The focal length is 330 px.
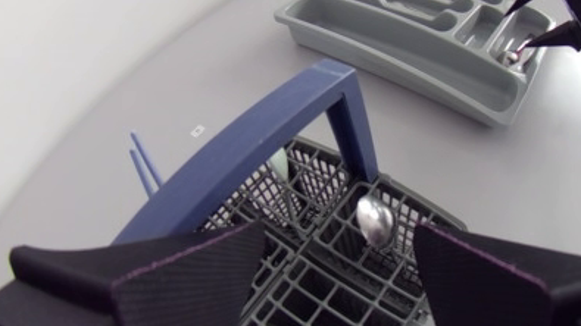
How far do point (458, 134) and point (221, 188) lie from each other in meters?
0.315

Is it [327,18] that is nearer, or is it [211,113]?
[211,113]

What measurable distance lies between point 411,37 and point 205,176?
0.395 metres

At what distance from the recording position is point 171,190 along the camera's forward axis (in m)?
0.097

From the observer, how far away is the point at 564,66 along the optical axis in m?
0.349

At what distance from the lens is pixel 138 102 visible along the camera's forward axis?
1.685 feet

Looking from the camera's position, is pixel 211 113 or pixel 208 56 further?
pixel 208 56

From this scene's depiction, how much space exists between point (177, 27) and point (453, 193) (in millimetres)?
599

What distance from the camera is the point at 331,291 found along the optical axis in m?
0.161

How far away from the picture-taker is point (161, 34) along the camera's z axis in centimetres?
60.2

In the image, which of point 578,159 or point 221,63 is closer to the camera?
point 578,159

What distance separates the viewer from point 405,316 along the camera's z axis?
0.147 meters

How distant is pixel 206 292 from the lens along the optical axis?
0.234 ft

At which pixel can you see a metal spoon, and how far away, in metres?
(372, 215), 0.156 metres

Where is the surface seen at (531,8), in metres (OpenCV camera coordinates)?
(0.376, -0.247, 0.385)

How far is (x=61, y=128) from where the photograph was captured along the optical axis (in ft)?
1.712

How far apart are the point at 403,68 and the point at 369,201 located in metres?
0.242

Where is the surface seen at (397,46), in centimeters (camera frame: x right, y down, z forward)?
(14.7, -16.4, 42.7)
